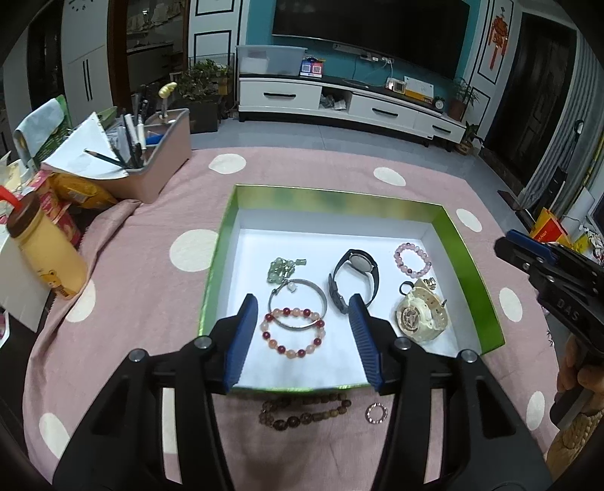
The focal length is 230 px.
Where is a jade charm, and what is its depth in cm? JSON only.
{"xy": [282, 268], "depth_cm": 25.9}
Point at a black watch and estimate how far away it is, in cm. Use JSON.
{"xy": [359, 260], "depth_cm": 26.4}
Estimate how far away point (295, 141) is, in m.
1.47
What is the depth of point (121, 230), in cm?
27.3
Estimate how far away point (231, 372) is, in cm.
6.7
